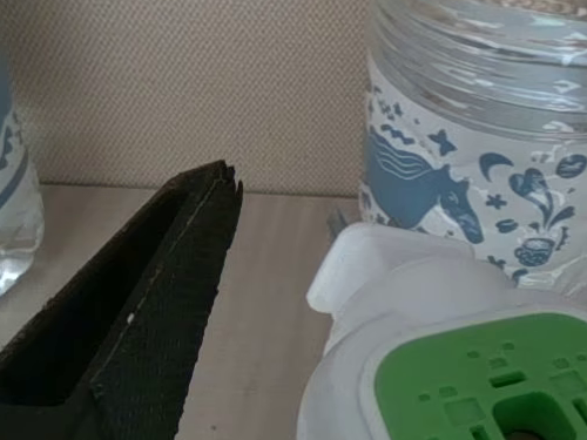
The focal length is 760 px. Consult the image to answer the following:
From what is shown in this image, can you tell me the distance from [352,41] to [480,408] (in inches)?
5.24

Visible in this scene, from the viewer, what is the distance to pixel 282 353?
0.207 m

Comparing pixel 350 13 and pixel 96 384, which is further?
pixel 350 13

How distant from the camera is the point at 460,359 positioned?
0.307 ft

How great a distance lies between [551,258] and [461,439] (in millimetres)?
80

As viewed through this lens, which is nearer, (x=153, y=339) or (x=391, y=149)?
(x=153, y=339)

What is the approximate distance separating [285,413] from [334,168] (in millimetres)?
77

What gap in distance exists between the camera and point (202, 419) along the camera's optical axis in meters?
0.194

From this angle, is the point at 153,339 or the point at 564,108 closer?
the point at 153,339

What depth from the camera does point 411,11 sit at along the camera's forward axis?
0.132m

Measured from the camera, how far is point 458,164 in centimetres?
14.5

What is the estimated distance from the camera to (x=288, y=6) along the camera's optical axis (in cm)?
19.5

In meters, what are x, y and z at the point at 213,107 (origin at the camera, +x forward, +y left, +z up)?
(0.221, 0.021, 0.032)

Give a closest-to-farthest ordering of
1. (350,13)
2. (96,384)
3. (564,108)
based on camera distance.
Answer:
(96,384)
(564,108)
(350,13)

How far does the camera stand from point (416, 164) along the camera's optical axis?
0.152m

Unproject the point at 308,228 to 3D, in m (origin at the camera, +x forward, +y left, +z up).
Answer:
(0.230, -0.005, -0.002)

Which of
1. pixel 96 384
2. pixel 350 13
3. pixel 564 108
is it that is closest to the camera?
pixel 96 384

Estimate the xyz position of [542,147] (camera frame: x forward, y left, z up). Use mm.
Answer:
(136, -47, 14)

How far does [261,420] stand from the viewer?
192 millimetres

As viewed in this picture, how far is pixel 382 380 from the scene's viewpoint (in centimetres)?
9.2

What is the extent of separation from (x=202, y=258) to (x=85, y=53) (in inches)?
4.93

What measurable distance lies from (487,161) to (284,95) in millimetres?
88

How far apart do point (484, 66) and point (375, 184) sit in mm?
47
